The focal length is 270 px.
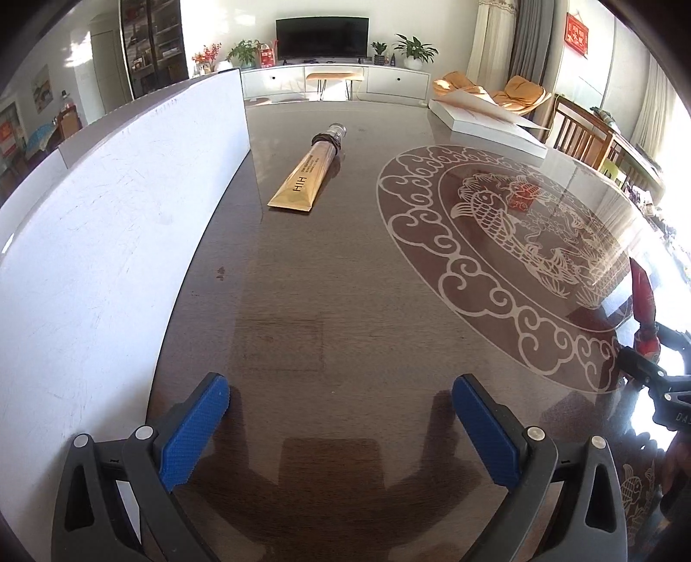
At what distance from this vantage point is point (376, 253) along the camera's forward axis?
0.536 ft

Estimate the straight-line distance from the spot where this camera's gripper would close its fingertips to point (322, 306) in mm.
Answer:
34

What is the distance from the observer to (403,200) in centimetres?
19.9

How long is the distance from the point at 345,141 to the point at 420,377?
10.53 inches

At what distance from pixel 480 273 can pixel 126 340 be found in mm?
204

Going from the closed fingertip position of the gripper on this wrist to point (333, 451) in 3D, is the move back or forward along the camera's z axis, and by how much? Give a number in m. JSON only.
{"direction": "back", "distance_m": 0.031}

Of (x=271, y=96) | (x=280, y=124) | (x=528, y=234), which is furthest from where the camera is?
(x=271, y=96)

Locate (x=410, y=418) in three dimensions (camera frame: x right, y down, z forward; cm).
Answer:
(3.2, 5.3, 10.8)

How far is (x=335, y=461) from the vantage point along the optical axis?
0.097 meters

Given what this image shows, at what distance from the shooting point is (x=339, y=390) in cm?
11.5

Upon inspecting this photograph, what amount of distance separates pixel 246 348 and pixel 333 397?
0.161 ft

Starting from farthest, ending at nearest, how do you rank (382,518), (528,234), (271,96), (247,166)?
(271,96), (247,166), (528,234), (382,518)

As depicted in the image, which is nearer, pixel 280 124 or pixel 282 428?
pixel 282 428

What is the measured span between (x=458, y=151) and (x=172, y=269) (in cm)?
33.2

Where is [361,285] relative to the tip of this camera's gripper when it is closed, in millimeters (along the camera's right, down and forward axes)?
(13, -43, 19)

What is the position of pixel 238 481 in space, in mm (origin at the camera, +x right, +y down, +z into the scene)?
(-43, 78, 89)

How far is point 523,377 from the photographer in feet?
0.384

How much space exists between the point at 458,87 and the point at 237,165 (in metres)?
2.174

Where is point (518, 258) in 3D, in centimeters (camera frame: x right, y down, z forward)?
(13.8, -3.1, 16.9)

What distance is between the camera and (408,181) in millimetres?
217

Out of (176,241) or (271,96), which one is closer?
(176,241)

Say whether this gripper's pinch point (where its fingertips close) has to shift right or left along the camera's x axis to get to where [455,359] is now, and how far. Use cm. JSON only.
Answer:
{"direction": "right", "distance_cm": 6.0}

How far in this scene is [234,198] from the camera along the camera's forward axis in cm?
19.8

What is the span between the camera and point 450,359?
124mm

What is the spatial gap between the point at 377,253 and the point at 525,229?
152 millimetres

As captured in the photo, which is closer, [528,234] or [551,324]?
[551,324]

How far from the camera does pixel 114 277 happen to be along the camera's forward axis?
0.274ft
